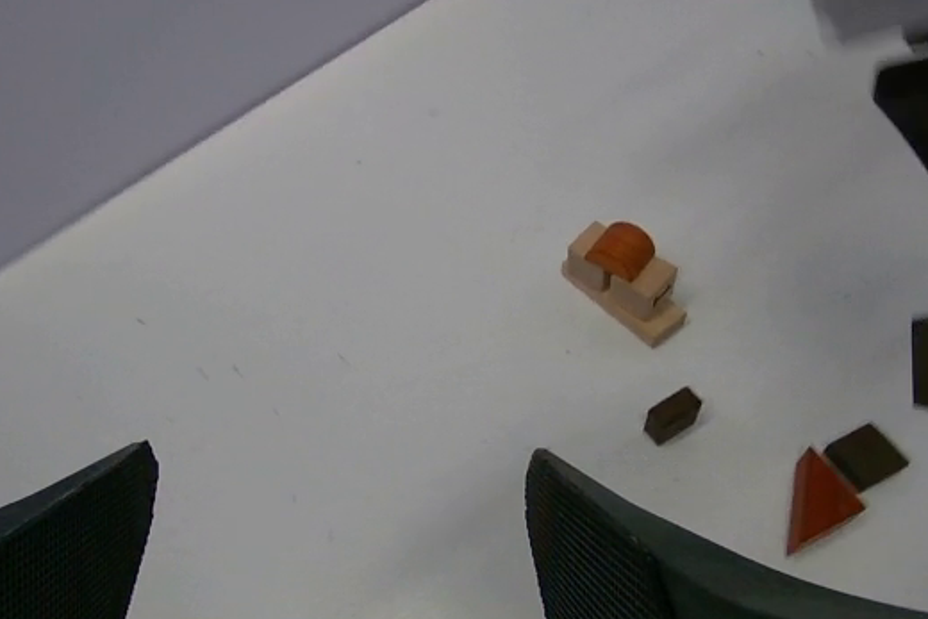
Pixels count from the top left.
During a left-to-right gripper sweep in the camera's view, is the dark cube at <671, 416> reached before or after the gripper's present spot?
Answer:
After
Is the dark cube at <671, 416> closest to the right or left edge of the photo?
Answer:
Right
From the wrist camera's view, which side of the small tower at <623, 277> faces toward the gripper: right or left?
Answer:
Left
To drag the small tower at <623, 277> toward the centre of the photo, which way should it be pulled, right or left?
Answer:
Left
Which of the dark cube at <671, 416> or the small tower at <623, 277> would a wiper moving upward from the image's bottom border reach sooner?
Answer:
The dark cube
